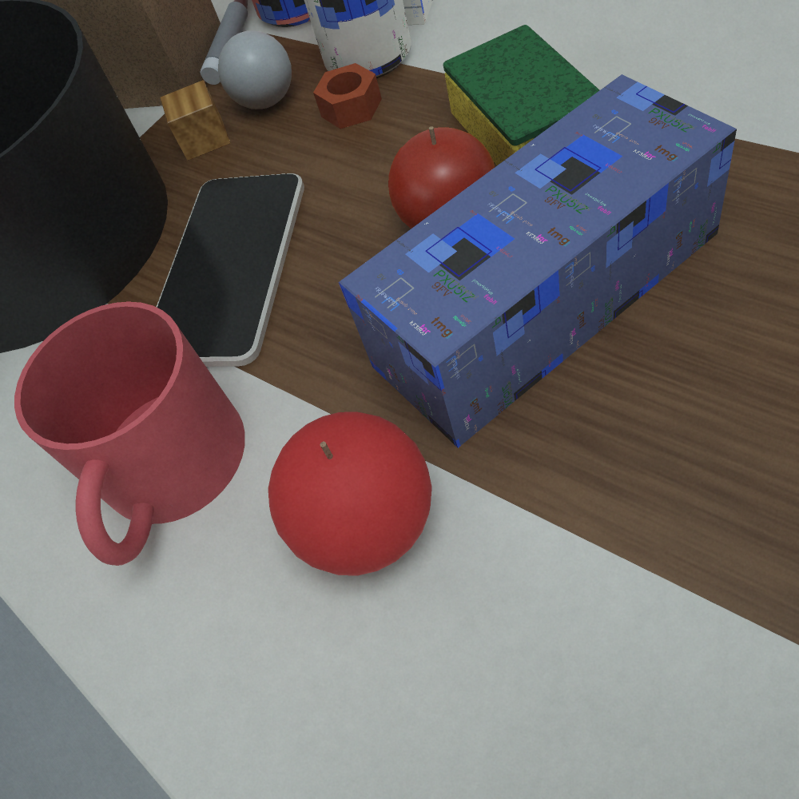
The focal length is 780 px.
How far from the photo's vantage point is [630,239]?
36.7cm

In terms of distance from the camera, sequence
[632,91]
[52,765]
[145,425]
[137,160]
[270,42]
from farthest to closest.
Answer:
[52,765], [270,42], [137,160], [632,91], [145,425]

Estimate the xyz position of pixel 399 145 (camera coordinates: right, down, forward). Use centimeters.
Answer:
(0.0, -16.8, 51.9)

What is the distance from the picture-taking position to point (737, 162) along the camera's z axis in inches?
17.74

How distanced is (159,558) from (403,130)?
0.319 m

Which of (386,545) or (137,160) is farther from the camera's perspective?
(137,160)

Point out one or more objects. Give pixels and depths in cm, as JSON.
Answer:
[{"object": "phone", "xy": [232, 265], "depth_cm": 47.7}, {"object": "block", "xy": [194, 120], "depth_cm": 53.5}]

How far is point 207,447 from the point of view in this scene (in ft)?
1.235

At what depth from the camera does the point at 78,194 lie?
444mm

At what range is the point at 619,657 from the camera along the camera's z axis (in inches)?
12.49

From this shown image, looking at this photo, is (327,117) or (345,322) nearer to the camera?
(345,322)

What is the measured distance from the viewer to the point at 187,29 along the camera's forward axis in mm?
586

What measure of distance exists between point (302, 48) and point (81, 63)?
8.51 inches

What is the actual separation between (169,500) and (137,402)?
0.078m

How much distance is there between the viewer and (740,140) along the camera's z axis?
1.508 ft

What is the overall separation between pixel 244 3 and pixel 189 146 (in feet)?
0.564

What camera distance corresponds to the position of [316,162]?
0.527 m

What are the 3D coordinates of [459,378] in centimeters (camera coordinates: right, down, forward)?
(2.7, -0.9, 34.6)
